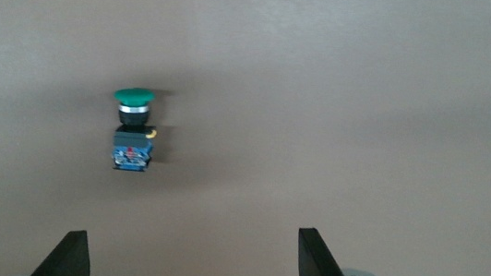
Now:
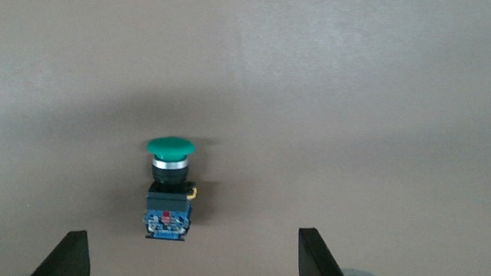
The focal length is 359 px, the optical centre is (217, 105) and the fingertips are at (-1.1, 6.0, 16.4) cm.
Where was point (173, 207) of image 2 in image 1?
[135, 144]
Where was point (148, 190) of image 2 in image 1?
[115, 131]
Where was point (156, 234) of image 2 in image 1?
[122, 166]
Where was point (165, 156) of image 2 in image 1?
[129, 102]
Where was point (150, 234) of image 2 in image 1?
[117, 165]
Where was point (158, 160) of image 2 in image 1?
[123, 105]
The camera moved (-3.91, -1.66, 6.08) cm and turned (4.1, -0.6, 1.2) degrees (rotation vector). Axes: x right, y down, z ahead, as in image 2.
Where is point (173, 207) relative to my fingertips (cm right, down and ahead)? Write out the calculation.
In image 1: (135, 144)
Lens distortion: small
Without the rotation = (135, 144) rotated by (-4.1, 0.6, -1.2) degrees = (139, 172)
Shift in y = 172 - 207 = -35 px
Pixels from centre = 172 - 105 = 67 px
Depth = (focal length * move down - pixels from centre * move ahead) / shift = (359 * (-1.66) - 67 * 6.08) / (-35) = (-595.94 - 407.36) / (-35) = -1003.3 / (-35) = 28.7 cm
Right of the camera = (x - centre x) * depth / focal length = (173 - 217) * 28.7 / 359 = -3.5 cm
Down from the camera = (y - centre y) * depth / focal length = (207 - 105) * 28.7 / 359 = 8.2 cm
Offset = (right, down, depth) - fingertips = (-3.5, 8.2, 28.7) - (-1.1, 6.0, 16.4) = (-2.4, 2.2, 12.3) cm
If I closed now, would that point be between the fingertips? no
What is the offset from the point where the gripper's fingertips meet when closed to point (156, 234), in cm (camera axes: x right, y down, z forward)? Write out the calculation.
In image 1: (122, 166)
Lens distortion: small
Without the rotation = (122, 166) rotated by (-4.1, 0.6, -1.2) degrees = (126, 195)
Shift in y = 195 - 234 = -39 px
Pixels from centre = 195 - 105 = 90 px
Depth = (focal length * move down - pixels from centre * move ahead) / shift = (359 * (-1.66) - 90 * 6.08) / (-39) = (-595.94 - 547.2) / (-39) = -1143.14 / (-39) = 29.3 cm
Right of the camera = (x - centre x) * depth / focal length = (156 - 217) * 29.3 / 359 = -5.0 cm
Down from the camera = (y - centre y) * depth / focal length = (234 - 105) * 29.3 / 359 = 10.5 cm
Offset = (right, down, depth) - fingertips = (-5.0, 10.5, 29.3) - (-1.1, 6.0, 16.4) = (-3.9, 4.5, 12.9) cm
If I closed now, would that point be between the fingertips? no
